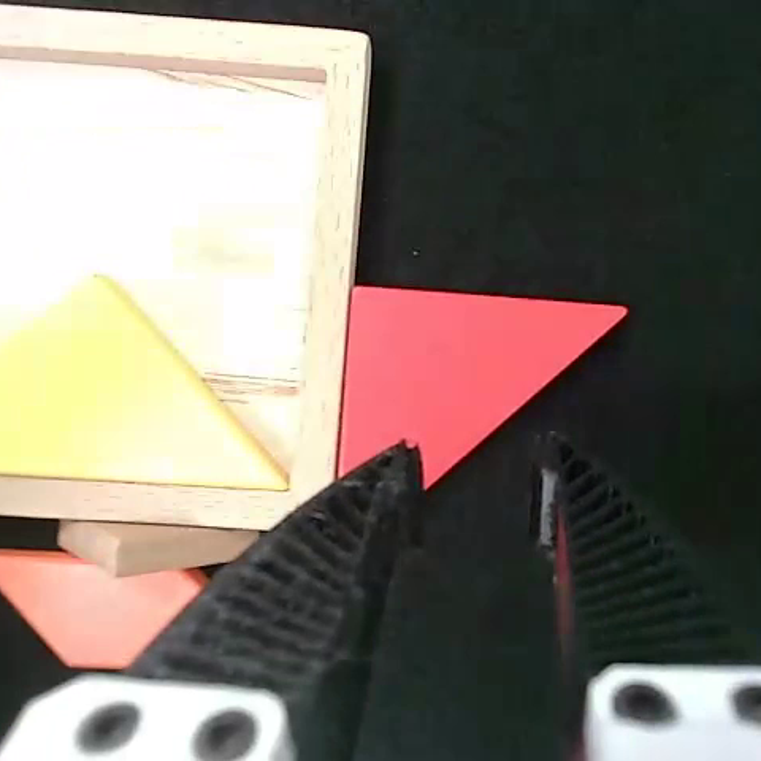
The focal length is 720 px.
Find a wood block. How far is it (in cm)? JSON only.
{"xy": [143, 547], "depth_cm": 15.8}
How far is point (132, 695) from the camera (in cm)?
7.6
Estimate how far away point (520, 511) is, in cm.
18.4
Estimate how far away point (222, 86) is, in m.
0.184
